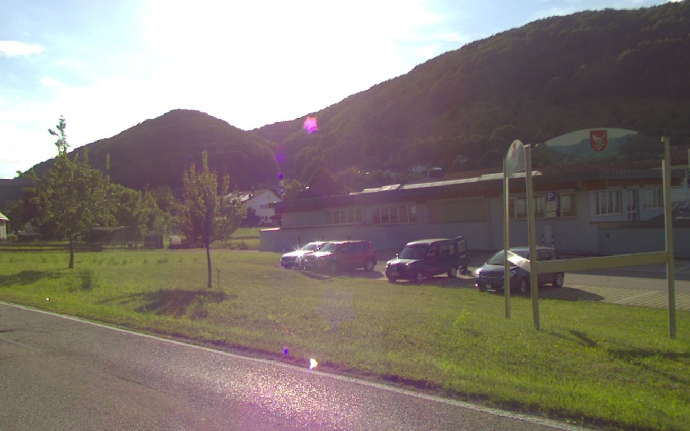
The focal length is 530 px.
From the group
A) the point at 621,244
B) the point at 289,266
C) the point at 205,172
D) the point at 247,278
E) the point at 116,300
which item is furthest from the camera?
the point at 621,244

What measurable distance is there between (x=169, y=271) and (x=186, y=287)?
7376 millimetres

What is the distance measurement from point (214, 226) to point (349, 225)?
30810 millimetres

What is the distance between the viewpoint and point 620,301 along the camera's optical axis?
60.1 ft

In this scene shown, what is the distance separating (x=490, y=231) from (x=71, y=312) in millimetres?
32933

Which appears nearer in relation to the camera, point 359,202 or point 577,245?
point 577,245

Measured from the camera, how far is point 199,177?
18.3m

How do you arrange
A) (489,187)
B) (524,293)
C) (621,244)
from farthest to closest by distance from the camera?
(489,187)
(621,244)
(524,293)

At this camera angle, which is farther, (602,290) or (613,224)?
(613,224)

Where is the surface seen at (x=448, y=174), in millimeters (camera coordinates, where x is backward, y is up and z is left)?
(-71624, 5196, -13286)

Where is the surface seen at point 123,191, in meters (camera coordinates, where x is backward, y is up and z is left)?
(-76.00, 3.47, 33.25)

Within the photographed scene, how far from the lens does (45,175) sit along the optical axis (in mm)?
23838

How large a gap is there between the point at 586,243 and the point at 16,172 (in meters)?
32.0

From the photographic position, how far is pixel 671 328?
1185 centimetres

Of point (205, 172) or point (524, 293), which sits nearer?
point (205, 172)

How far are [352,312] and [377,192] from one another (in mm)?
42559

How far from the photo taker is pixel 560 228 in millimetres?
34944

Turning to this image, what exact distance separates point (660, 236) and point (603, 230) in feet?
9.02

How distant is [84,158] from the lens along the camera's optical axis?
77.6 feet

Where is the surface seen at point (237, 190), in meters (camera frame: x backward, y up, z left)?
(-18.31, 0.87, 3.78)

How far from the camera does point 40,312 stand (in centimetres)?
877

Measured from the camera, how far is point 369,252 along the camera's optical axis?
2933 cm

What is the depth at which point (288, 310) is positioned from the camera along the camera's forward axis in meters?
11.0
